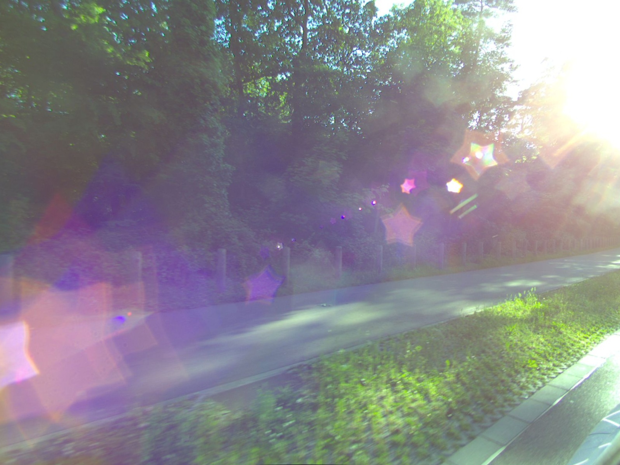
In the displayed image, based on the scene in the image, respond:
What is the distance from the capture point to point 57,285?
22.0 feet

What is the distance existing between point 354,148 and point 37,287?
12130 millimetres

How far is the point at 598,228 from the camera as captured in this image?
33.1 meters

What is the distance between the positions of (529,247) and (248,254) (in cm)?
1731

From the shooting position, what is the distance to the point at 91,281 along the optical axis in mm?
7037

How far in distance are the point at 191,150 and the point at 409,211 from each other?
13594 mm

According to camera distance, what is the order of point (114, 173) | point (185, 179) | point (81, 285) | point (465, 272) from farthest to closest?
point (114, 173) → point (465, 272) → point (185, 179) → point (81, 285)

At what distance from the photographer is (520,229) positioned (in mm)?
20974

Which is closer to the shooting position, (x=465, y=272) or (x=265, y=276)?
(x=265, y=276)

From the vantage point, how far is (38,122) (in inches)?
422

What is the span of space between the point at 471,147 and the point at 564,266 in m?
5.87

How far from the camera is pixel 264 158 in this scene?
2126 centimetres

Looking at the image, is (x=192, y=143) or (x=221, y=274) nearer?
(x=221, y=274)

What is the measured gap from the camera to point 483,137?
16913mm

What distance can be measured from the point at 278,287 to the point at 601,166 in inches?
1288

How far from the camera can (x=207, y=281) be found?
25.9 ft

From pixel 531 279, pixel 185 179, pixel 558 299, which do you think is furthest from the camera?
pixel 531 279

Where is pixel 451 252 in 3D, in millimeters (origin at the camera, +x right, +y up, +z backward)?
(5443, -736, -14940)

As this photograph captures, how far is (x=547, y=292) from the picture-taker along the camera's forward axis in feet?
28.3

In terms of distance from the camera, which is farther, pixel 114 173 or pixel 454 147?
pixel 454 147

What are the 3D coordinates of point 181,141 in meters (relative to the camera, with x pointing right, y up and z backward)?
(-3.14, 2.14, -9.32)

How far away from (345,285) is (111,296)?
490 centimetres

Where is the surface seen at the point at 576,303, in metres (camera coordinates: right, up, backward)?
(5.16, -1.32, -7.53)
